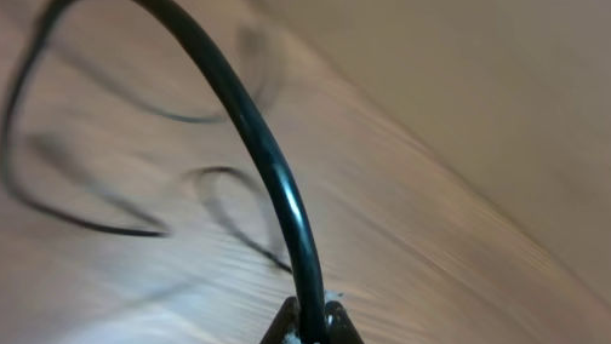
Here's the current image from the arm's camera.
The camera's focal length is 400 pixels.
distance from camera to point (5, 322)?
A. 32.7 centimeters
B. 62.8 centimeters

A.

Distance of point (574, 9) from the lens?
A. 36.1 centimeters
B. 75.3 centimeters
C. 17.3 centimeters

A.

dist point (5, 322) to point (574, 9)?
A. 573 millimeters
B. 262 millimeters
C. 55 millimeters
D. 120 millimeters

A.

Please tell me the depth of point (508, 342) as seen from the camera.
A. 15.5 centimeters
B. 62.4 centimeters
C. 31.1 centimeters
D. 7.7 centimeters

B.

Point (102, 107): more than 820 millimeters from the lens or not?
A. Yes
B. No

B.

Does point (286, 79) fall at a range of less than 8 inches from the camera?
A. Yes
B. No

B.

